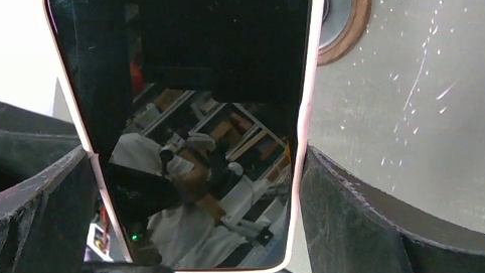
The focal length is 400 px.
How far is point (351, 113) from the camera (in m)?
0.314
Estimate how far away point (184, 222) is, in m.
0.153
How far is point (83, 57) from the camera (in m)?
0.111
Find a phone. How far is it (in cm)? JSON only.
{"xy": [186, 36], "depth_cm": 10.8}
